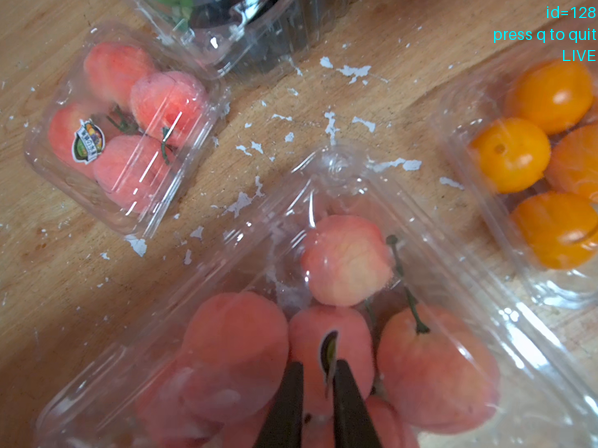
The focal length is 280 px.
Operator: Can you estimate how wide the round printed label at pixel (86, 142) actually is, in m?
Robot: 0.018 m
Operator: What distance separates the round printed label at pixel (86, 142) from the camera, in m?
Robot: 0.159 m
